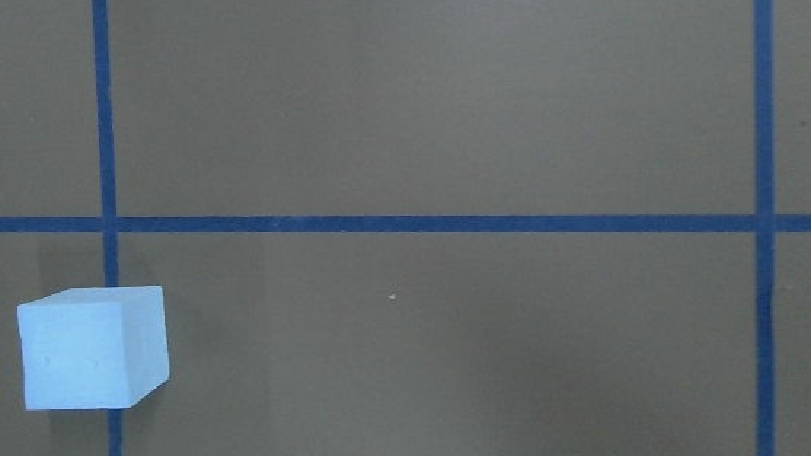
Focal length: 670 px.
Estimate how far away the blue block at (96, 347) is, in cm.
37.7
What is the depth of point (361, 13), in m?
0.41
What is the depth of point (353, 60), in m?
0.41
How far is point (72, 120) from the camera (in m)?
0.43
